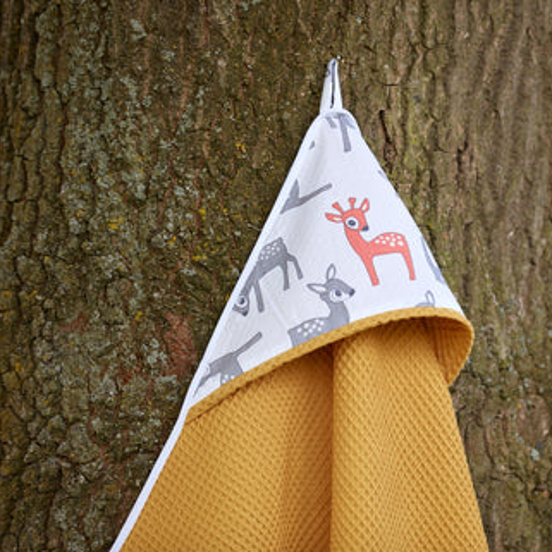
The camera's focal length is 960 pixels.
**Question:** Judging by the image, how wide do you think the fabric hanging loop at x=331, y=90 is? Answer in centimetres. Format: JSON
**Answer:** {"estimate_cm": 1.2}

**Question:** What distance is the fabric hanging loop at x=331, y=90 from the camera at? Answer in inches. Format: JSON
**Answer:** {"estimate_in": 29.3}

